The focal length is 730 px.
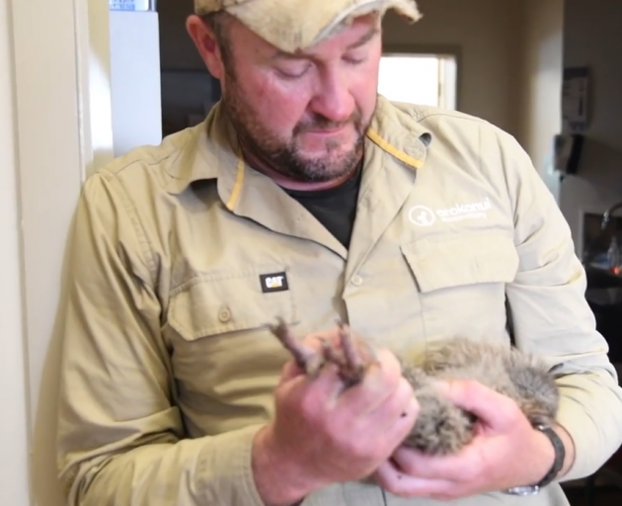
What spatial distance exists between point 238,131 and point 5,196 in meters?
0.35

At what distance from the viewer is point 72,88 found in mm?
1046

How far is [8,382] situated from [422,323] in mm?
607

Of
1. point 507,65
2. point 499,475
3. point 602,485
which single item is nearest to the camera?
point 499,475

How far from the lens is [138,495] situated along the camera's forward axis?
0.94 meters

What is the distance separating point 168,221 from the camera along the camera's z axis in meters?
1.06

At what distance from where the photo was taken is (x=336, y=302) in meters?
1.05

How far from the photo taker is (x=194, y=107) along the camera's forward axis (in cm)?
400

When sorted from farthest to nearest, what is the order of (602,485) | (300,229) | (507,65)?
(507,65) > (602,485) > (300,229)

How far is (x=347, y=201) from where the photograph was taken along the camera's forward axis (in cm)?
114

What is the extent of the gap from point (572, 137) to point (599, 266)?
68cm

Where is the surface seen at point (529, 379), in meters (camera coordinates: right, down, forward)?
(0.31, 0.18, 1.03)

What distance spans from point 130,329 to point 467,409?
0.46m

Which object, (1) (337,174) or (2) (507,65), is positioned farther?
(2) (507,65)

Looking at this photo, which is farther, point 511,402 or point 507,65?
point 507,65

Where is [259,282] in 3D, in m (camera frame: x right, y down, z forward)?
(-0.07, 0.04, 1.04)

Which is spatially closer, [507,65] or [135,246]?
[135,246]

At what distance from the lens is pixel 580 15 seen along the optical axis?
3.41 m

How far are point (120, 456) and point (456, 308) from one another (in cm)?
52

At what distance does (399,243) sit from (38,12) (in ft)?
1.98

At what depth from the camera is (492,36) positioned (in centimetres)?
486

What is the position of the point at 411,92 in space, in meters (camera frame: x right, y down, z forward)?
(0.70, -1.13, 5.16)

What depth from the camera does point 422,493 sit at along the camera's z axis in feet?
2.86
